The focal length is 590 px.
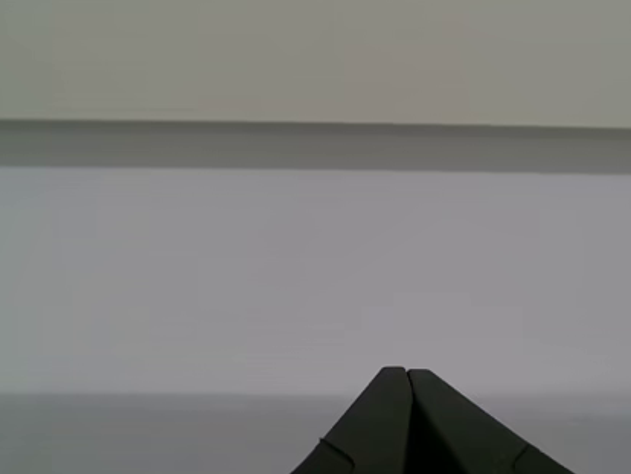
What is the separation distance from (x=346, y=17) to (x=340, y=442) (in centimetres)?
40.2

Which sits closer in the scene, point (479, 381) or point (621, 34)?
point (621, 34)

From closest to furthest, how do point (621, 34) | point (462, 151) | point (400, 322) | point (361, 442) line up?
point (361, 442) < point (621, 34) < point (462, 151) < point (400, 322)

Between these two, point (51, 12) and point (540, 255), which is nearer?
point (51, 12)

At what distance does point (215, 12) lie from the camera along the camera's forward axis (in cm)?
43.8

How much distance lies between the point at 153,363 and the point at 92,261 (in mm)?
119

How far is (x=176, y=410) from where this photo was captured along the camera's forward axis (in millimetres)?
592

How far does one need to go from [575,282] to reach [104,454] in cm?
46.4

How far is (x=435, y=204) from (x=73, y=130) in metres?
0.319

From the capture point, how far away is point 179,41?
44.8 centimetres

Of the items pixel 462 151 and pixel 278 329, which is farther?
pixel 278 329

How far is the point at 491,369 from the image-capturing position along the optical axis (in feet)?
1.898

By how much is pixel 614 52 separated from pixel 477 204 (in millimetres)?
161

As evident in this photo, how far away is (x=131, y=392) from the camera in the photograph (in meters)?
0.616

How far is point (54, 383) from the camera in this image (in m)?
0.619

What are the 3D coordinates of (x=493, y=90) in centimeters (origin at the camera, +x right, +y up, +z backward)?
(13.3, 10.9, -44.2)

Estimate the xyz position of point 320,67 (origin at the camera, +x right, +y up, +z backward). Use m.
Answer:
(0.005, 0.123, -0.446)

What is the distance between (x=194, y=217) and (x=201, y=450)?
0.214 metres

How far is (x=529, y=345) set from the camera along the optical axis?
567 millimetres

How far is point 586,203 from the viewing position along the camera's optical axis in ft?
1.684

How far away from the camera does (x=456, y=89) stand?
444 millimetres

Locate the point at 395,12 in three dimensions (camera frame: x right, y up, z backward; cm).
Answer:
(5.7, 15.8, -42.8)

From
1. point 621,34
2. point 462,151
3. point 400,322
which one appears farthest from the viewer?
point 400,322
